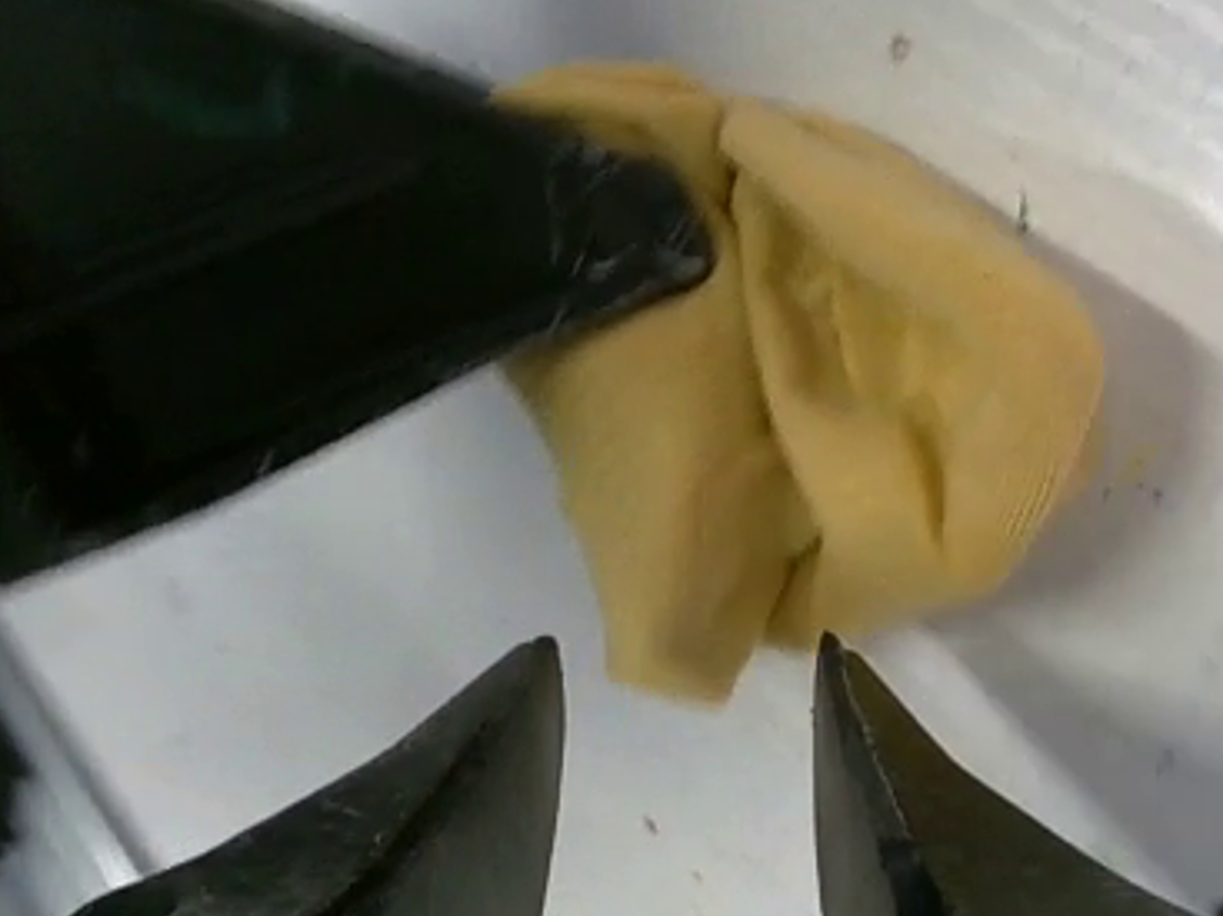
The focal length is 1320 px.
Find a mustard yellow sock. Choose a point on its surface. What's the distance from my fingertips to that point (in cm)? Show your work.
Where the fingertips would meet: pixel (683, 679), depth ≈ 14.9 cm
Mustard yellow sock: pixel (824, 441), depth ≈ 15.4 cm
Ahead = object depth - fingertip depth = 15.4 - 14.9 = 0.5 cm
Right of the fingertips ≈ 1.6 cm
Down from the fingertips ≈ -2.7 cm
Distance = √(ahead² + right² + down²) = √(0.5² + 1.6² + (-2.7)²) = 3.2 cm
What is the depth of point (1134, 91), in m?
0.14
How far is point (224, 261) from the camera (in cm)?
14.1
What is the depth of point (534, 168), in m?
0.15
